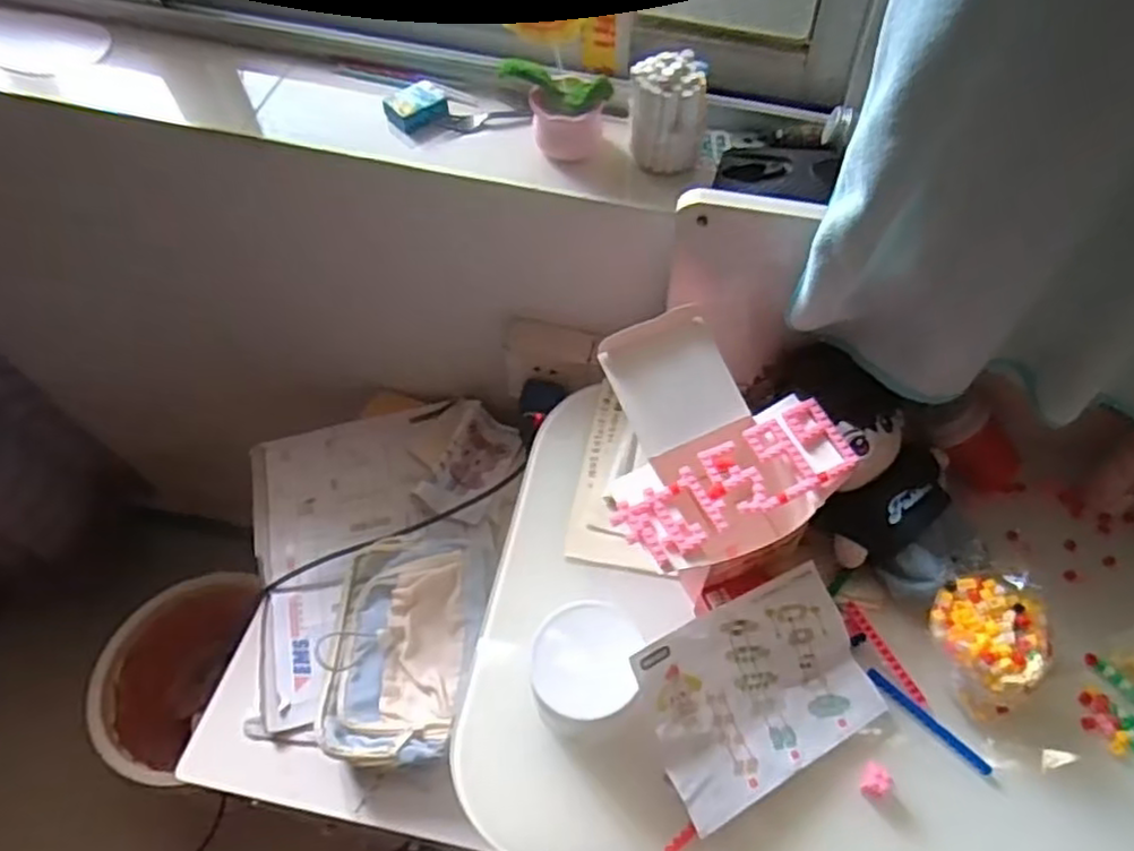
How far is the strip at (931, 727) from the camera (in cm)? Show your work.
Opposite edges: (866, 669), (992, 775)
Physical size ≈ 12.0 cm
Size in pixels = √((992 - 866)² + (775 - 669)²) = 165 px
Focal length ≈ 770 px
Distance from the camera = focal length · physical size / size in pixels = 770 · 12.0 / 165 = 56.0 cm
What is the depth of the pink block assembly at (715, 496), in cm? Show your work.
Opposite edges: (628, 541), (844, 439)
Physical size ≈ 17.0 cm
Size in pixels = √((844 - 628)² + (541 - 439)²) = 239 px
Distance from the camera = focal length · physical size / size in pixels = 770 · 17.0 / 239 = 54.8 cm
